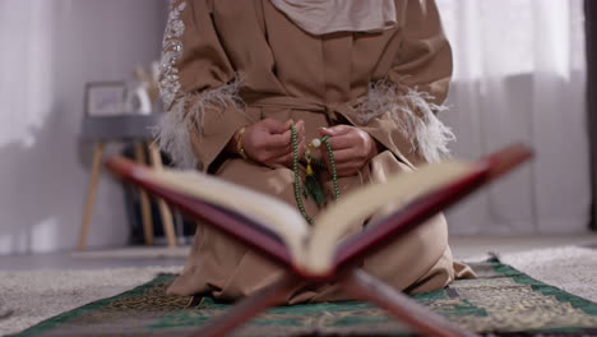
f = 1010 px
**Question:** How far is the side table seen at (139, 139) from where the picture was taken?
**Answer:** 325.7 centimeters

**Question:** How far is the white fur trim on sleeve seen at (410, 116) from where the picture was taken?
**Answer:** 160.3 centimeters

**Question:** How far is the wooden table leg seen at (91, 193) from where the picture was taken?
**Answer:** 322.8 centimeters

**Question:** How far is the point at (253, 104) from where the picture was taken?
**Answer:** 166.0 centimeters

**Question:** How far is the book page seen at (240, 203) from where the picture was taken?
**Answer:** 96.5 centimeters

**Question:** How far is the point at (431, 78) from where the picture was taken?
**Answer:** 166.8 centimeters

